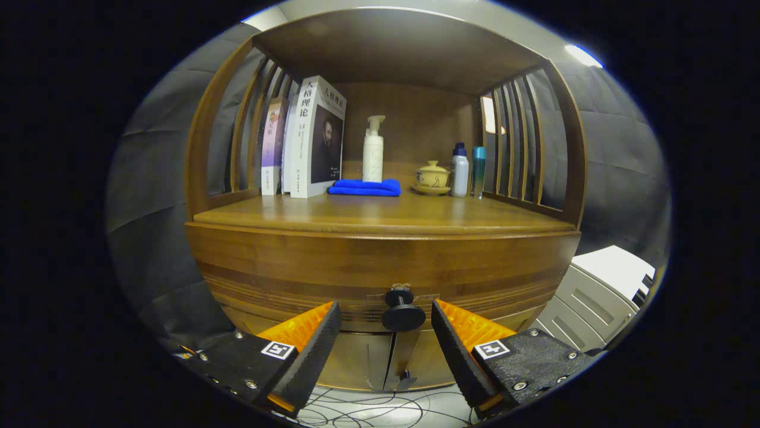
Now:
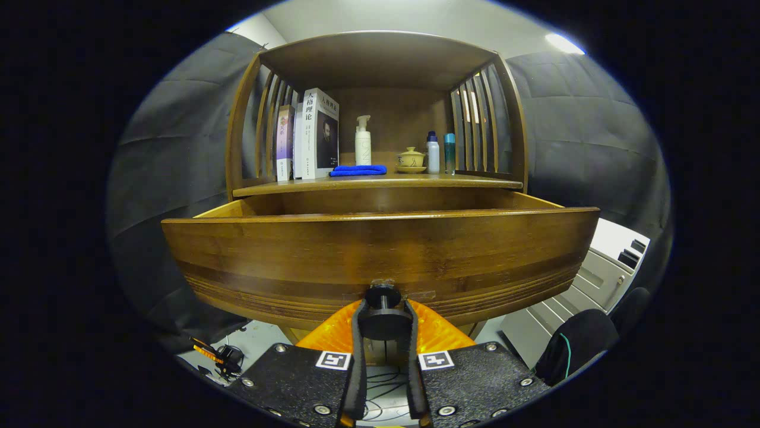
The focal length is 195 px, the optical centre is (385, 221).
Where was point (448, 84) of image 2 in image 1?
[479, 87]
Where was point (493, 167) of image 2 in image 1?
[535, 196]
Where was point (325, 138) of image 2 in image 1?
[325, 142]
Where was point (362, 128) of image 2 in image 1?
[373, 132]
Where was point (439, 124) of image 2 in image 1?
[466, 134]
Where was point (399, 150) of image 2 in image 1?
[417, 163]
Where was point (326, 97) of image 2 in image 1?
[331, 88]
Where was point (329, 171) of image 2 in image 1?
[327, 186]
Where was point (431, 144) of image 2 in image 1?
[459, 159]
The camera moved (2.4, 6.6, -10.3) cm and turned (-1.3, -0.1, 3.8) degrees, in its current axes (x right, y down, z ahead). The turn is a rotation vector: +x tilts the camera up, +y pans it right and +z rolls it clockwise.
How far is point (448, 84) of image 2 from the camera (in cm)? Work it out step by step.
Same point in image 1: (479, 87)
Lens distortion: too large to triangulate
Estimated depth ~ 45.0 cm
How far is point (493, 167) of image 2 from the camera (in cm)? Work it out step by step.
Same point in image 1: (535, 196)
Lens distortion: too large to triangulate
Estimated depth ~ 37.3 cm
